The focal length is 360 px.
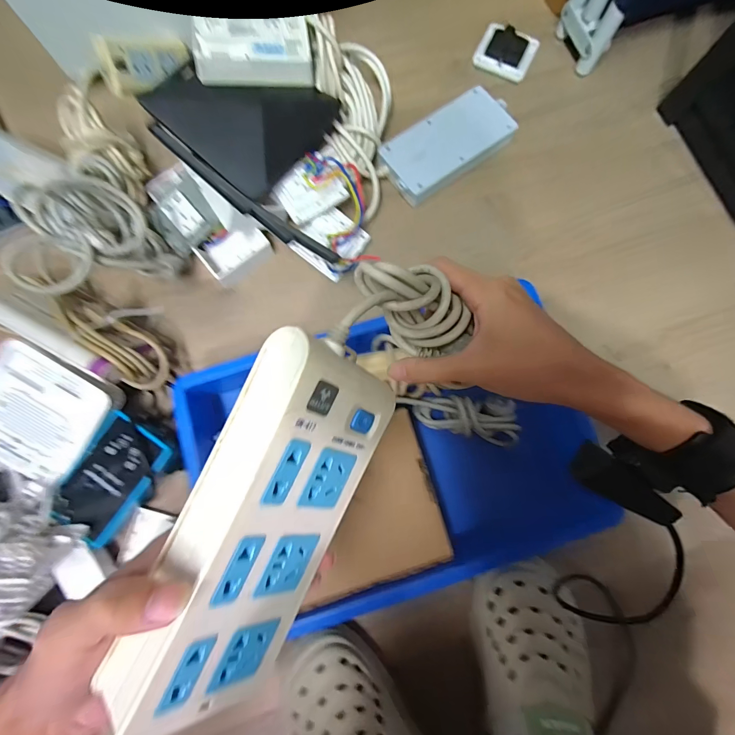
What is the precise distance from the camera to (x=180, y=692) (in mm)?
164

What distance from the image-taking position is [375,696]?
14.41 inches

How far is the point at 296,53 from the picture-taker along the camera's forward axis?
455 mm

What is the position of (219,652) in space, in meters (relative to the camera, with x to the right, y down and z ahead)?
(-0.072, 0.138, 0.174)

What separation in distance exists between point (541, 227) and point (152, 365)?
1.824 ft

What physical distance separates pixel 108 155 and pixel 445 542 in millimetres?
619

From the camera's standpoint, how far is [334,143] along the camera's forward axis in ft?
1.630

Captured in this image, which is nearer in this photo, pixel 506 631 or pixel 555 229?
pixel 506 631

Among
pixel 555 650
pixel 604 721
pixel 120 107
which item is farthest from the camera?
pixel 120 107

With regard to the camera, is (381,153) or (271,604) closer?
(271,604)

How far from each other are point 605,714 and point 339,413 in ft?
1.728

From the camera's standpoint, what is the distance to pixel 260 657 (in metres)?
0.199

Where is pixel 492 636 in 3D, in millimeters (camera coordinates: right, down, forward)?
(133, 286, 382)

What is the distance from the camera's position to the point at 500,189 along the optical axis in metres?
0.537

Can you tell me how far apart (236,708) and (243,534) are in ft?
1.598

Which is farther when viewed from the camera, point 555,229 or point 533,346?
point 555,229

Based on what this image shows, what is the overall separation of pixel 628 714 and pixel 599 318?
47.8cm

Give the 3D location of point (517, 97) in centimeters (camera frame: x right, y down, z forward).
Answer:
(23.3, -41.8, 55.4)

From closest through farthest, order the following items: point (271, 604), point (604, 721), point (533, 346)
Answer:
point (271, 604) → point (533, 346) → point (604, 721)

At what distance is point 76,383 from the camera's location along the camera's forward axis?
415 mm

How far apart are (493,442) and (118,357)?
0.449m

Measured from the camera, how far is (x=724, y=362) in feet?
1.627

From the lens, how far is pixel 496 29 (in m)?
0.566
